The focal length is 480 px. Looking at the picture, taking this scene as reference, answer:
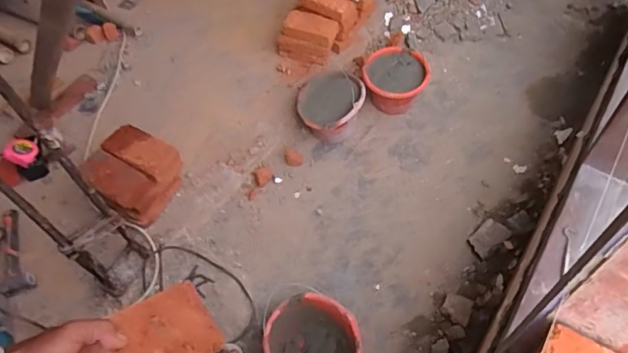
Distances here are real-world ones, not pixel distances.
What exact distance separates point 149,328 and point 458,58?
1.816 meters

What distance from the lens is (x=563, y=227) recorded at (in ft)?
3.333

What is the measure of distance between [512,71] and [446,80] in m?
0.298

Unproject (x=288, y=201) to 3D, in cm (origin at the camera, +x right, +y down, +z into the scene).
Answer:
(-8.7, 8.5, 166.3)

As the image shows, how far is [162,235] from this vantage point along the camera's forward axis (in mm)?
1545

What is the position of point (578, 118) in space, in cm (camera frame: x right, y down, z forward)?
(107.8, -23.7, 186.0)

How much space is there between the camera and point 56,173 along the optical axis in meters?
1.740

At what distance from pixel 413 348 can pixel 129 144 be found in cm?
102.5

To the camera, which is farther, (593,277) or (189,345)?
(189,345)

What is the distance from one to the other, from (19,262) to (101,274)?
311 millimetres

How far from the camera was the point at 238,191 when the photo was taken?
1.661 metres

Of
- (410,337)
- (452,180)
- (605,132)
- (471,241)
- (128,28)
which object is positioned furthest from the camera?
(128,28)

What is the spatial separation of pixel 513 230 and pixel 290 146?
841mm

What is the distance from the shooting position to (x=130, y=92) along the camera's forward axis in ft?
6.484

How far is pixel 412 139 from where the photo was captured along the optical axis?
179.5 cm

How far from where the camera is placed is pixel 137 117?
186.9 centimetres

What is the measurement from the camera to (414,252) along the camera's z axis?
151.6cm

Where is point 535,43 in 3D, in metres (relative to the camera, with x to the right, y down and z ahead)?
(0.975, -0.584, 2.015)

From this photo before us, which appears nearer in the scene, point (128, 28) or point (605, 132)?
point (605, 132)

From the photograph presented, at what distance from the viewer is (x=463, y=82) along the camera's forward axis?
1.959 metres

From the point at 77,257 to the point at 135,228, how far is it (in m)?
0.258

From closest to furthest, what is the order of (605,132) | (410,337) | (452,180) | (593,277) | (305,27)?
(593,277), (605,132), (410,337), (452,180), (305,27)

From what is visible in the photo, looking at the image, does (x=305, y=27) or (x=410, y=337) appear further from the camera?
(x=305, y=27)
